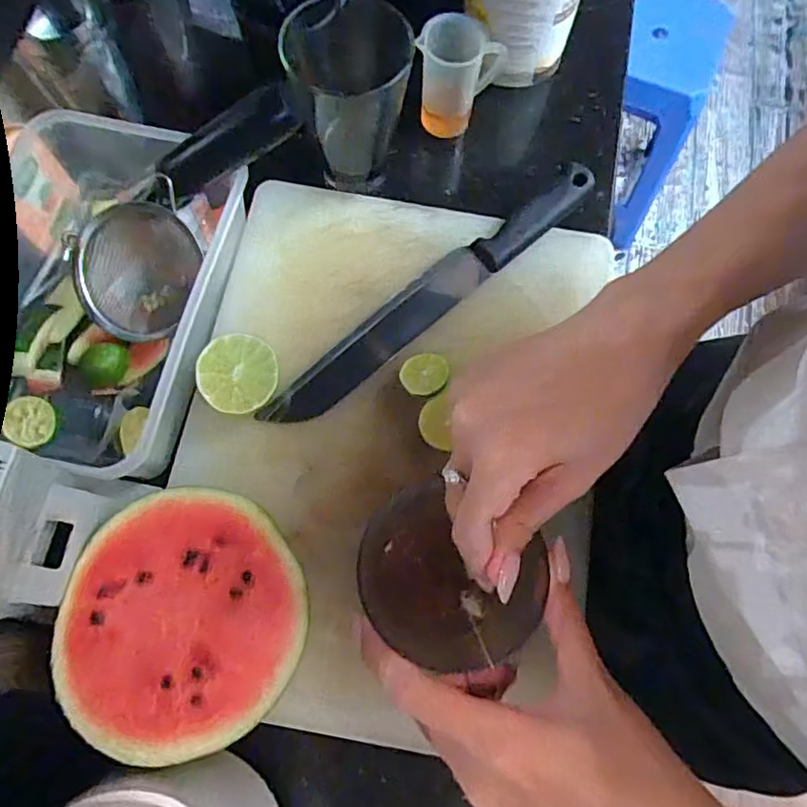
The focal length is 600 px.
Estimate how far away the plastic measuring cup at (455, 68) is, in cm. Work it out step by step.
Edge pixels: (457, 12), (457, 138)
Physical span across the line of sight ~ 10.6 cm
Span in the image = 138 - 12 = 126 px
Distance = focal length * physical span / span in the image = 600 * 10.6 / 126 = 50.5 cm
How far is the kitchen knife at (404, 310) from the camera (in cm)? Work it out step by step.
Edge pixels: (276, 421), (588, 168)
Physical span across the line of sight ~ 31.3 cm
Span in the image = sqrt((588 - 276)**2 + (421 - 168)**2) = 402 px
Distance = focal length * physical span / span in the image = 600 * 31.3 / 402 = 46.7 cm
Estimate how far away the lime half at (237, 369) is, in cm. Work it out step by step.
Edge pixels: (195, 374), (279, 374)
Physical span across the line of sight ~ 6.0 cm
Span in the image = 279 - 195 = 84 px
Distance = focal length * physical span / span in the image = 600 * 6.0 / 84 = 42.9 cm
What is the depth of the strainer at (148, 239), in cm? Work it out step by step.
Edge pixels: (280, 81), (119, 340)
Physical span across the line of sight ~ 22.5 cm
Span in the image = sqrt((280 - 119)**2 + (340 - 81)**2) = 305 px
Distance = focal length * physical span / span in the image = 600 * 22.5 / 305 = 44.3 cm
